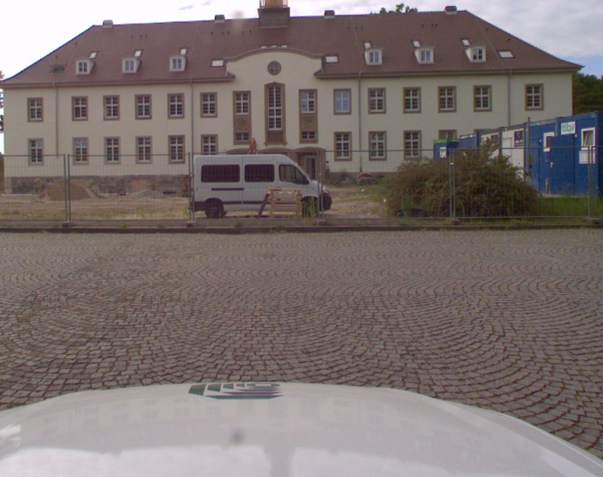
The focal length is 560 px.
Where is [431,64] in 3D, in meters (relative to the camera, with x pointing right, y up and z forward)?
(10.98, 15.08, 49.02)

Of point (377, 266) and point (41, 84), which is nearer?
point (377, 266)

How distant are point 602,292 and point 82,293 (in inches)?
247

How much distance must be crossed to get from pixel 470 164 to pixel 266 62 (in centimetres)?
3416

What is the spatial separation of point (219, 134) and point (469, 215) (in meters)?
35.2

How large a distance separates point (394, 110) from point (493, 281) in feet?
141

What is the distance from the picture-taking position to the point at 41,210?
26810 millimetres

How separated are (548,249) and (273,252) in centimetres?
488

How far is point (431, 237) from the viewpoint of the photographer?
13037mm

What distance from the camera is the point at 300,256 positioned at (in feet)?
32.7

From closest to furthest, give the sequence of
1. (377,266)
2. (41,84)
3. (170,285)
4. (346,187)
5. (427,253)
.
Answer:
(170,285) < (377,266) < (427,253) < (346,187) < (41,84)

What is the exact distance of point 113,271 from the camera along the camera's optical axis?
27.2ft

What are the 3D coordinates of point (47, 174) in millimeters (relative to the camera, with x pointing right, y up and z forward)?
(-23447, 5655, 47994)

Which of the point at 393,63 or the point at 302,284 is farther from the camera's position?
the point at 393,63

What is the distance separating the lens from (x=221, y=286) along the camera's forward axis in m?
7.42

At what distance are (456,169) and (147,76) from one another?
1483 inches

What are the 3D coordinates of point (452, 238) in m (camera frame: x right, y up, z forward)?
(3.10, 0.05, 12.47)

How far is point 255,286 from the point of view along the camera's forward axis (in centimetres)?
741

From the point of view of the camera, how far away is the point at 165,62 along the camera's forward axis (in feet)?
161

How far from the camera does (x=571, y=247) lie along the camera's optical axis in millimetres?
10857

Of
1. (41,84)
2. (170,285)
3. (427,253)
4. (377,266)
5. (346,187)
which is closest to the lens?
(170,285)

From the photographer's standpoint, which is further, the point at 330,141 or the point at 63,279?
the point at 330,141

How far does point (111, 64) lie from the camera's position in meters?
49.1
